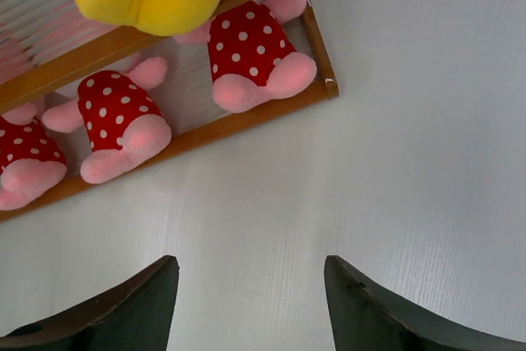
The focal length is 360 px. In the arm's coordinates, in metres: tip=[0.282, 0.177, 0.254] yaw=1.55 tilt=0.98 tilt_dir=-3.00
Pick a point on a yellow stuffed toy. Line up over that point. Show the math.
Yellow stuffed toy: pixel (157, 14)
Going straight down, the gripper lands at: (305, 252)
Offset right in the image ≈ -0.070 m
Offset up in the image ≈ 0.146 m
Image right, in the arm's axes = (cos(yaw), sin(yaw)) = (cos(1.55), sin(1.55)) = (0.021, 1.000)
Image up, in the arm's axes = (-sin(yaw), cos(yaw)) = (-1.000, 0.021)
Move = offset right * image right + offset up * image up = -0.070 * (0.021, 1.000) + 0.146 * (-1.000, 0.021) = (-0.147, -0.067) m
Goal = tip + move = (0.282, 0.177) + (-0.147, -0.067) = (0.135, 0.110) m
Length of the move = sqrt((-0.147)^2 + (-0.067)^2) = 0.162 m
Lined up before the move (within 0.02 m)? 0.162 >= 0.02, so no
